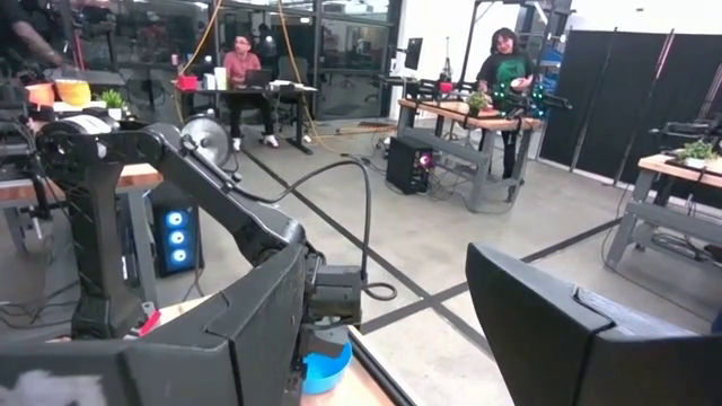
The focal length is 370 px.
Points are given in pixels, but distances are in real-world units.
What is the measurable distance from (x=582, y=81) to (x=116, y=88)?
5064 millimetres

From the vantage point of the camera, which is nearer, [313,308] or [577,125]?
[313,308]

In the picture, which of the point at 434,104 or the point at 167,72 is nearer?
the point at 434,104

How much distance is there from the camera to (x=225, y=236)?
282.8 centimetres

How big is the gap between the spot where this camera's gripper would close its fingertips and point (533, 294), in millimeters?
43

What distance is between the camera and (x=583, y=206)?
3.989 m

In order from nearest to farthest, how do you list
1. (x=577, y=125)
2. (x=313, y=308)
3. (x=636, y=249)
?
(x=313, y=308) < (x=636, y=249) < (x=577, y=125)

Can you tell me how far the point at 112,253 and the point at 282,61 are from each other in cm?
514.0

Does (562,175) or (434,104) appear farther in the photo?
(562,175)

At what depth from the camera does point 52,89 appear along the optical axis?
1941mm

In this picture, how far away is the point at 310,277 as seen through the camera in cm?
46.3

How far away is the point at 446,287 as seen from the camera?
2.469 meters

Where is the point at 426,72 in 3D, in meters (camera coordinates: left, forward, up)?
(-0.937, 5.065, 1.767)

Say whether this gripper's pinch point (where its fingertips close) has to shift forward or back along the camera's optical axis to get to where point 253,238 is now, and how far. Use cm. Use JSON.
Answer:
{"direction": "forward", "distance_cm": 32.6}

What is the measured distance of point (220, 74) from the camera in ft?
13.731

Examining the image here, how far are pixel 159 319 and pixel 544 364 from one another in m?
0.785

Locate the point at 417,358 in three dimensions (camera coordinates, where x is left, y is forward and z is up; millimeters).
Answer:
(-301, 1874, -805)

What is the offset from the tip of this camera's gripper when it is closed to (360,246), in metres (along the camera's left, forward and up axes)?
(0.000, 2.784, -0.339)

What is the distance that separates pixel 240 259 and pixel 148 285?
0.927 metres

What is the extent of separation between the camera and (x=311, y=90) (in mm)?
5162

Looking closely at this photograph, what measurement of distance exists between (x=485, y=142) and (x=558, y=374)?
11.971 feet

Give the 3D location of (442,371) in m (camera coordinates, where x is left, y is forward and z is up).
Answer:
(-0.412, 1.802, -0.842)

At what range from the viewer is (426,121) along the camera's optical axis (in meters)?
4.744

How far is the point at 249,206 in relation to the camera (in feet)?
1.448

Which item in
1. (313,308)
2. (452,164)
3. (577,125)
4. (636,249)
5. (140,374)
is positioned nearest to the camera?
(140,374)

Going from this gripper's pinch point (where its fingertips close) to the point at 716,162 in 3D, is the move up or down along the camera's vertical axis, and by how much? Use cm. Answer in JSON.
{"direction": "up", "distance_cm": 25.5}

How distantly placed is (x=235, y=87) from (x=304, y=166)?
1.241m
